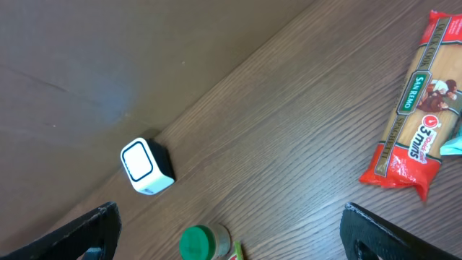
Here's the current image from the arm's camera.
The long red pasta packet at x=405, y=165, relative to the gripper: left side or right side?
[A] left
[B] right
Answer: B
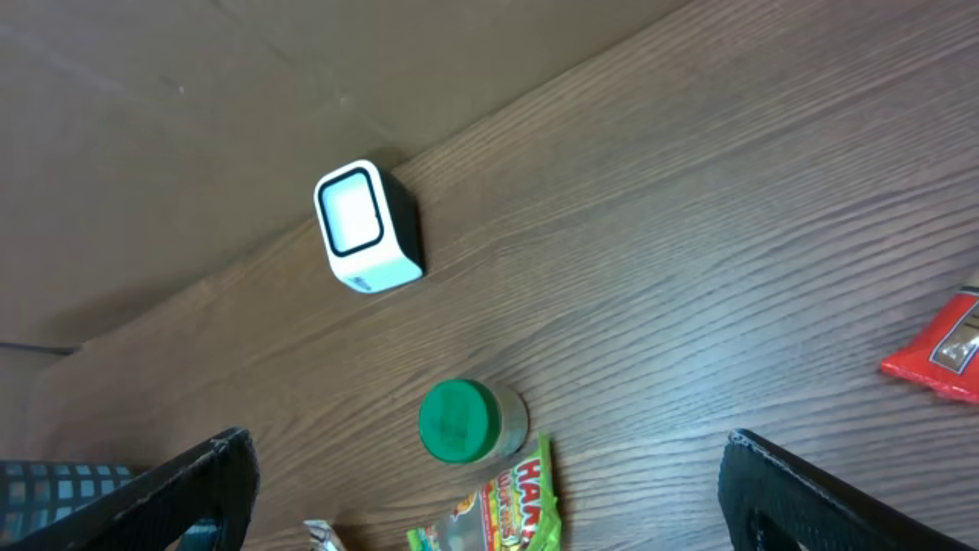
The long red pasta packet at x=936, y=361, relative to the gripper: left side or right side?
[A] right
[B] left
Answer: A
